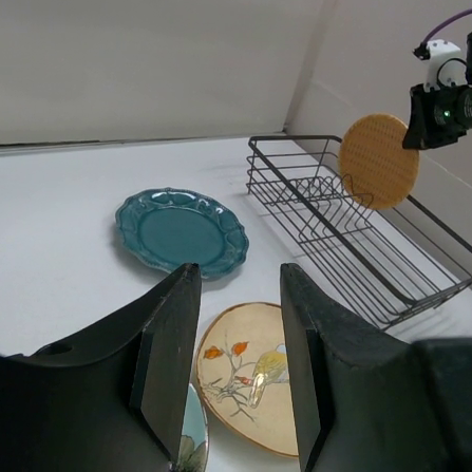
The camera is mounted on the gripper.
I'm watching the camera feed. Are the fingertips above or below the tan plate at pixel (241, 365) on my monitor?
above
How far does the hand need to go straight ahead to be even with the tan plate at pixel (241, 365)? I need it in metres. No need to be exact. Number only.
0.10
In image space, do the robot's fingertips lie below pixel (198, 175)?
yes
